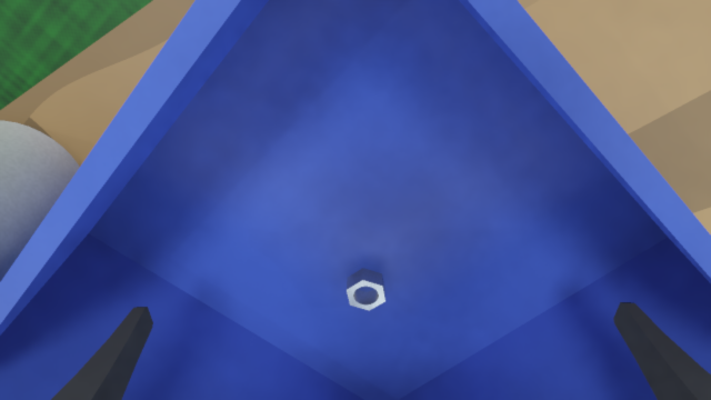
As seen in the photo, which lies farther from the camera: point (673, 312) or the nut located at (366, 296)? the nut located at (366, 296)
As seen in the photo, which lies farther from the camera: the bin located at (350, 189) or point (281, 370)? point (281, 370)
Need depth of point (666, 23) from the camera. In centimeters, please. about 9.2 centimeters
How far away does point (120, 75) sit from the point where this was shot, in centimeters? about 10.0 centimeters
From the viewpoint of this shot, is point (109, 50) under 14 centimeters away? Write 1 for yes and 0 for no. 1
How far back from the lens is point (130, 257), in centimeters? about 12.4 centimeters
